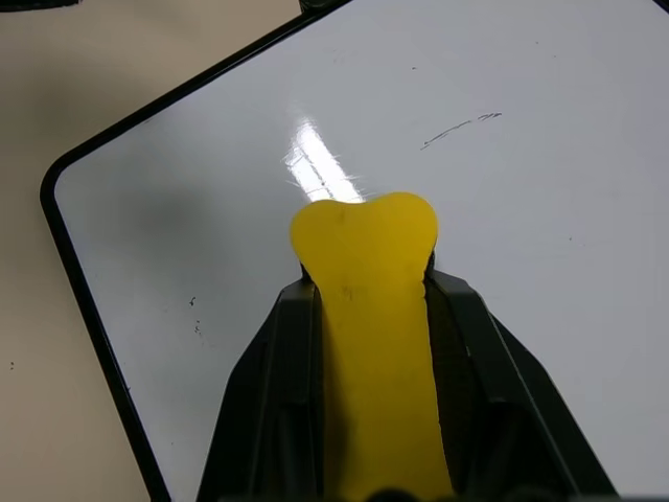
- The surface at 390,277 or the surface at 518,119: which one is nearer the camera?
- The surface at 390,277
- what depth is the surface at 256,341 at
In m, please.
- 0.075 m
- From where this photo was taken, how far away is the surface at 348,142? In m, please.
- 0.127 m
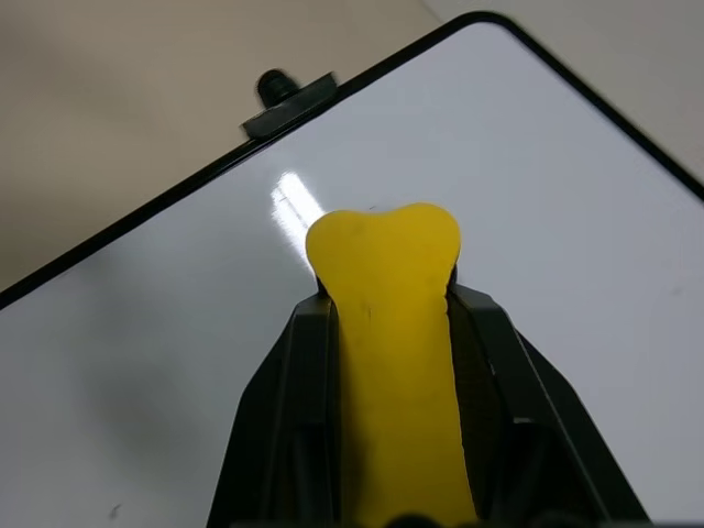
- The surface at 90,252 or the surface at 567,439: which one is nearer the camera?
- The surface at 567,439
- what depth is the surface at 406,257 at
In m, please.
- 0.098 m
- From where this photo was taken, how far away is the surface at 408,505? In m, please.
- 0.081 m
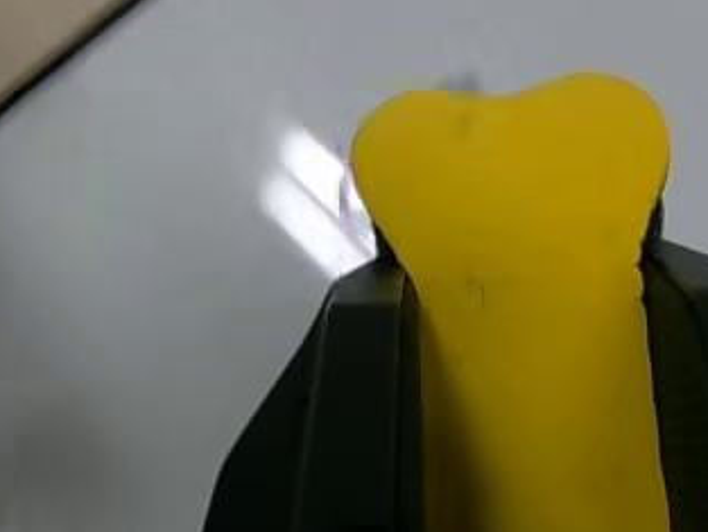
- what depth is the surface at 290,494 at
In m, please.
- 0.066 m
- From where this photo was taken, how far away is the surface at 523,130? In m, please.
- 0.100 m
